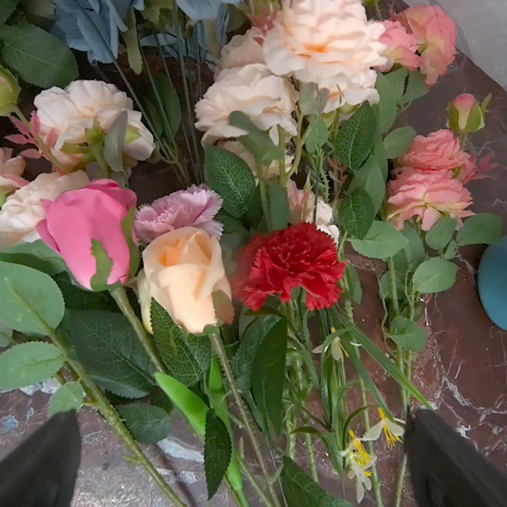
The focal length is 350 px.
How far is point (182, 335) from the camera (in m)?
0.21
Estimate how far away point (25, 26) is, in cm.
21.9
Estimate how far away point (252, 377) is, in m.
0.23
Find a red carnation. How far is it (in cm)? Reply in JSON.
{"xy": [288, 260], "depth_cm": 21.0}
